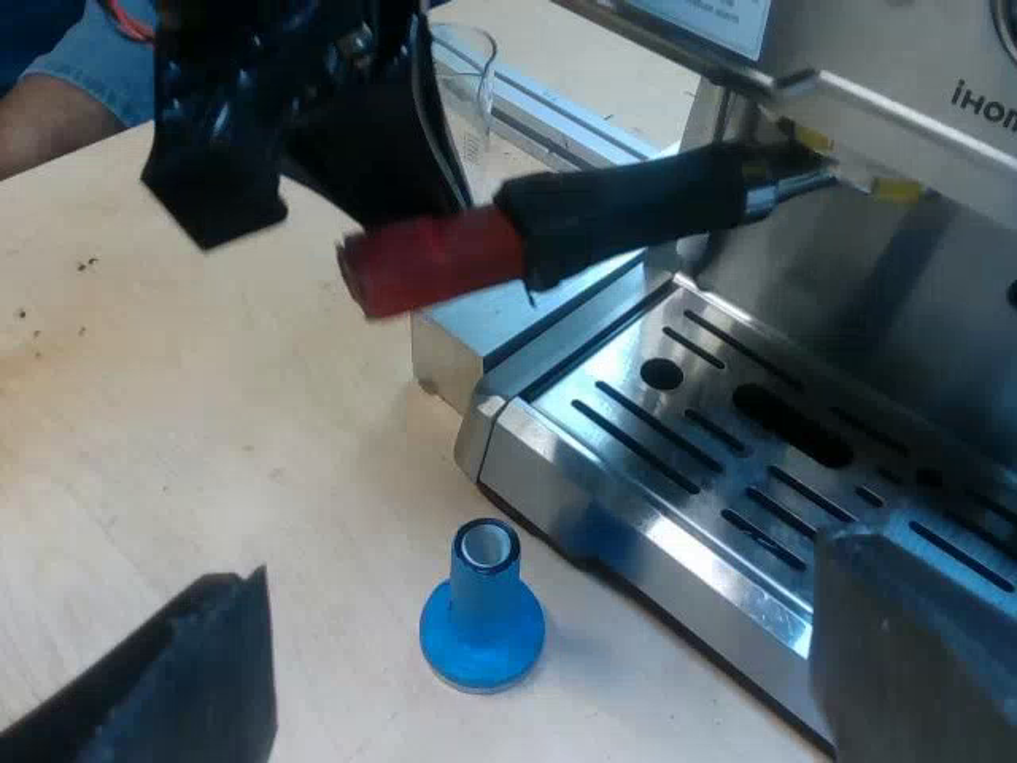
farther from camera: the stainless espresso machine or the blue tamper? Answer: The blue tamper
How wide is the blue tamper from the gripper's point of view in metres? Answer: Approx. 0.048 metres
Please tell me whether the pale wooden counter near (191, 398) or the slotted drip tray is farther from the camera. Answer: The pale wooden counter
I want to know how far the blue tamper near (480, 614) is from the slotted drip tray near (747, 429). Measure in metres. Answer: Approx. 0.138 metres
